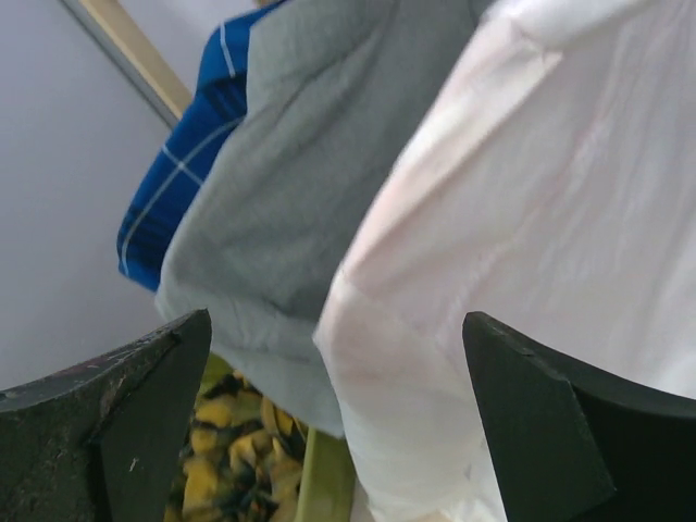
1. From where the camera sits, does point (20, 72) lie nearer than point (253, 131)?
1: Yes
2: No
2
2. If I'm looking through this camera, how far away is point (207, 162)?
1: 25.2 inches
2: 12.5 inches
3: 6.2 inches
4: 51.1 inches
2
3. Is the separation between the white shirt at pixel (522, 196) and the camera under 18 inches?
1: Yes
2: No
1
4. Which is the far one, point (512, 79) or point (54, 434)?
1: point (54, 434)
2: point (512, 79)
2
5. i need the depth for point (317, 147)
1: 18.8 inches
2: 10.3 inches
2
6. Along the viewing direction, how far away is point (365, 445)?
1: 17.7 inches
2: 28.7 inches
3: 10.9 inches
3
